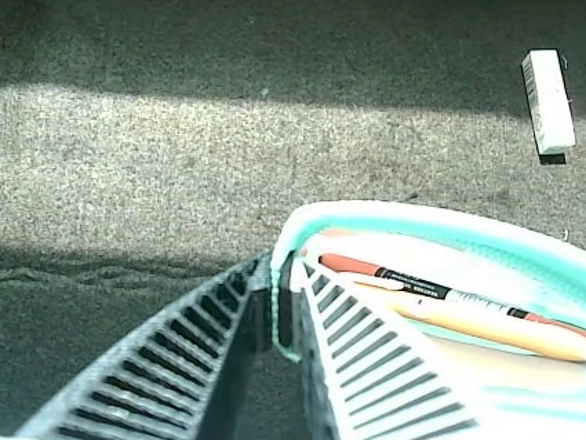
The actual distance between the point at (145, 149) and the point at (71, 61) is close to 6.7 cm.
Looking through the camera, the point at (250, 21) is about 34.9 cm away.
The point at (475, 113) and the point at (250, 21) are 13.6 cm apart.
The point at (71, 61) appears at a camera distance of 34.7 cm.
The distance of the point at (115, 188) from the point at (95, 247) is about 3.2 cm.
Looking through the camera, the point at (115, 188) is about 33.0 cm away.
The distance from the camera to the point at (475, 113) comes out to 33.3 cm.
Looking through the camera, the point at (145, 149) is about 33.4 cm away.
